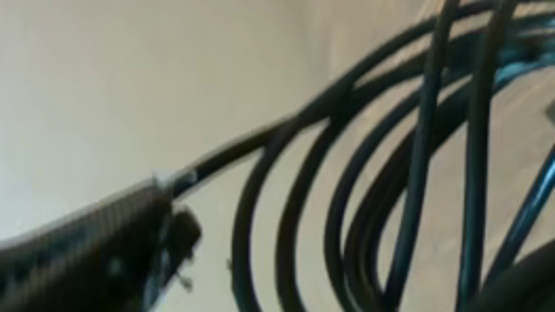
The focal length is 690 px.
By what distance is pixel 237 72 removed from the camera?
2.981 ft

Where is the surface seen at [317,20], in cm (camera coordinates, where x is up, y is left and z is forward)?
(16.6, -5.2, 84.9)

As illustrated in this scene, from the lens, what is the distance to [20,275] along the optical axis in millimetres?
152

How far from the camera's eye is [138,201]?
14.9cm

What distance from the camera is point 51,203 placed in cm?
87.5

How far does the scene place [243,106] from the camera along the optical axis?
0.900 m

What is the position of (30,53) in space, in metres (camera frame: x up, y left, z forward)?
(0.122, 0.285, 0.904)

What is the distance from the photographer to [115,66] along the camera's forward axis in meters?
0.906

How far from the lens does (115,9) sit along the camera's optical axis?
36.17 inches

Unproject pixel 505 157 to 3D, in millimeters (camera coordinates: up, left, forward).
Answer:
(0, -146, 422)

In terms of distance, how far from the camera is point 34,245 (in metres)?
0.155

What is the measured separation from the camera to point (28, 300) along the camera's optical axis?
0.134 metres
